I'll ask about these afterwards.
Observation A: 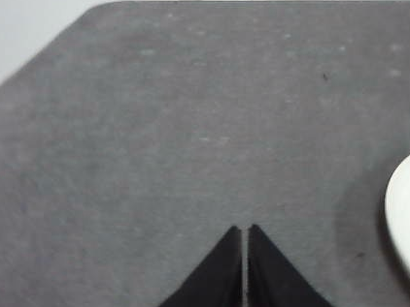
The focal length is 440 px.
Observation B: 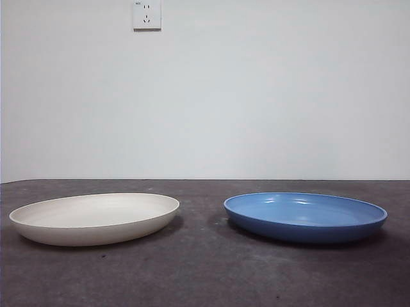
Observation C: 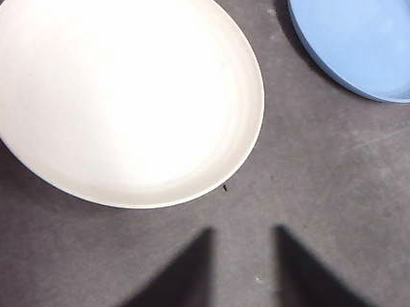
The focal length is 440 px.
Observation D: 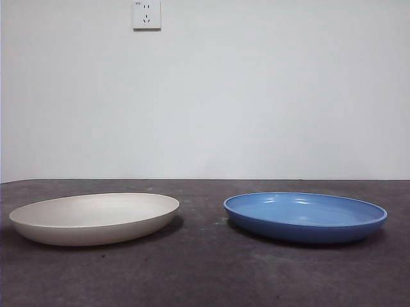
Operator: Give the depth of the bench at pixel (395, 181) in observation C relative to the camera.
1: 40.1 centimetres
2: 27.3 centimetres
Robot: 1: 40.1 centimetres
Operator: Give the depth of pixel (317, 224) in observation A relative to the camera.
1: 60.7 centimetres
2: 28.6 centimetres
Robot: 2: 28.6 centimetres
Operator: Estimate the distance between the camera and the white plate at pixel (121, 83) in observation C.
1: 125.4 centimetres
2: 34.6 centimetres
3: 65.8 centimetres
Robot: 2: 34.6 centimetres
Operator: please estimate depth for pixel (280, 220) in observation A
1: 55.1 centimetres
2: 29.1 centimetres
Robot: 2: 29.1 centimetres
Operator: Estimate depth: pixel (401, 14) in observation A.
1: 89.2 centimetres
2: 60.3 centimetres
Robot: 2: 60.3 centimetres
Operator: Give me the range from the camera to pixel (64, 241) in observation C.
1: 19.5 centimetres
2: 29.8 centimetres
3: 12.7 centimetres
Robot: 2: 29.8 centimetres
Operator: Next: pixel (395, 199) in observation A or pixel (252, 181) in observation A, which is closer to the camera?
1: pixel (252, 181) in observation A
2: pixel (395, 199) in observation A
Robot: 2: pixel (395, 199) in observation A
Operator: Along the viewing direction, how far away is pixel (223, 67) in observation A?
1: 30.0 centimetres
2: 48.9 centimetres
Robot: 2: 48.9 centimetres
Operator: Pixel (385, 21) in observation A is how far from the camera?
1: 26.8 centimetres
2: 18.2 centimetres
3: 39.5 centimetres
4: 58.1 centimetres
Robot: 4: 58.1 centimetres
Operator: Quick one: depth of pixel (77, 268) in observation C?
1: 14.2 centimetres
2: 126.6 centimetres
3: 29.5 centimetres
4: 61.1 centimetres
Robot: 3: 29.5 centimetres
